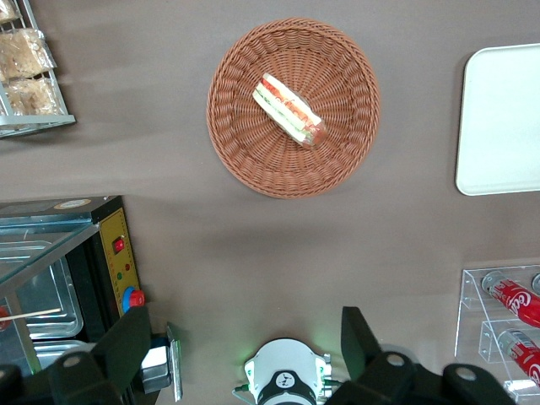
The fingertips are 49.0 cm off the table.
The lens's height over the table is 63.1 cm.
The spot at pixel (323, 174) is 3.4 cm above the table.
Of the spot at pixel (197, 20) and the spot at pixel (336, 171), the spot at pixel (197, 20) is lower.
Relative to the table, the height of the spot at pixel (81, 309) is 13.0 cm.
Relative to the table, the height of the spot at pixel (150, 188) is 0.0 cm.
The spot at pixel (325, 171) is 3.3 cm above the table.
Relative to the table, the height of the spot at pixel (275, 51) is 1.6 cm.
